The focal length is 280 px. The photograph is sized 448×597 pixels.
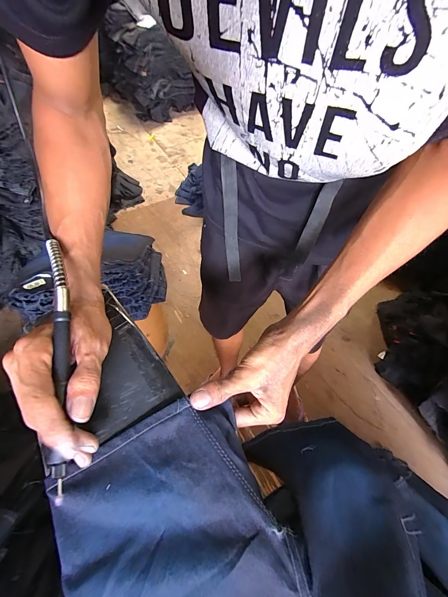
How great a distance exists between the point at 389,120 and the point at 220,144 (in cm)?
20.9

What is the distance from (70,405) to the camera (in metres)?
0.217

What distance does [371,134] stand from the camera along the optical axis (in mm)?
215

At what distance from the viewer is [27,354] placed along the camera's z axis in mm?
220

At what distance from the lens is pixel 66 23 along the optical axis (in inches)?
8.88

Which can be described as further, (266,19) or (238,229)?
(238,229)

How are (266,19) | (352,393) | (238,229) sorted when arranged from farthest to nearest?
(352,393) > (238,229) > (266,19)

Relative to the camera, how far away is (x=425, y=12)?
14.7 centimetres

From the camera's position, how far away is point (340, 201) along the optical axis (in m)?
0.418

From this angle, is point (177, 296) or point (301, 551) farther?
point (177, 296)

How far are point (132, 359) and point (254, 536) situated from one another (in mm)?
197

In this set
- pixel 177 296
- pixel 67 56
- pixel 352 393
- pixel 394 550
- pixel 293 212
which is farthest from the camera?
pixel 177 296

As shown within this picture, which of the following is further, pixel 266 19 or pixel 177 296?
pixel 177 296

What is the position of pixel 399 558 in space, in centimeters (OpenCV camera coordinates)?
(17.2, 25.6, 27.1)

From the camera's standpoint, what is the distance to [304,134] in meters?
0.238

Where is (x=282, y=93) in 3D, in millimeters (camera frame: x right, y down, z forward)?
(44, -155, 208)

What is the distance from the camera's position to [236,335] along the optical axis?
900 mm

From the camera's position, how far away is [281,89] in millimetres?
206

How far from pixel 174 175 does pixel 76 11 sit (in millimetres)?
2149

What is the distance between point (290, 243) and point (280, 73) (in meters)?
0.296

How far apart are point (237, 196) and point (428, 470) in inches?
49.82

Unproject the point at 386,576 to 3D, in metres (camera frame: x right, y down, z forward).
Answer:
(0.147, 0.251, 0.249)

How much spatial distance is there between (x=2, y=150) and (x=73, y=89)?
97.5 cm
